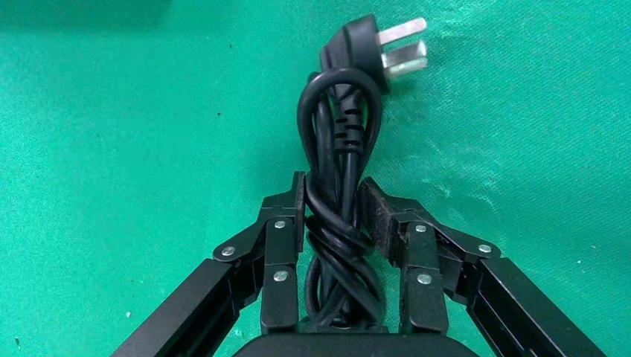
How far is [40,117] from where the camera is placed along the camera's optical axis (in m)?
0.220

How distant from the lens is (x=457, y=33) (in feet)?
0.556

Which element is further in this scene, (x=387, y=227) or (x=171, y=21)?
(x=171, y=21)

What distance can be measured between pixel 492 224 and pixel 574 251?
4.3 centimetres

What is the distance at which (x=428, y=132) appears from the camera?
17.7cm

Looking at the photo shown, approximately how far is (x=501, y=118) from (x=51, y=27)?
281 mm

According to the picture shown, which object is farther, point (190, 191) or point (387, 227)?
point (190, 191)

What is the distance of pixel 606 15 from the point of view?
158 mm

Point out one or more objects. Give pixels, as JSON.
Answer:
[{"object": "bundled data cable", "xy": [338, 223]}]

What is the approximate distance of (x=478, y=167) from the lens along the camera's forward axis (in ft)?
0.569

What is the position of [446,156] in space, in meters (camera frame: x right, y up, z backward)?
(0.071, 0.014, -0.176)

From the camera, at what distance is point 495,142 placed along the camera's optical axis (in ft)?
0.561

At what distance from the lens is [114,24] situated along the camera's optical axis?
201 mm

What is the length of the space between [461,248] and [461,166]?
0.076 m

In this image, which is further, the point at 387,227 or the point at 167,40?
the point at 167,40

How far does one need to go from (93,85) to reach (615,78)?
298 millimetres

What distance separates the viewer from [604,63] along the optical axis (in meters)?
0.159

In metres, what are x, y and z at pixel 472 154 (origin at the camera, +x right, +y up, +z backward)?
(0.084, 0.015, -0.174)
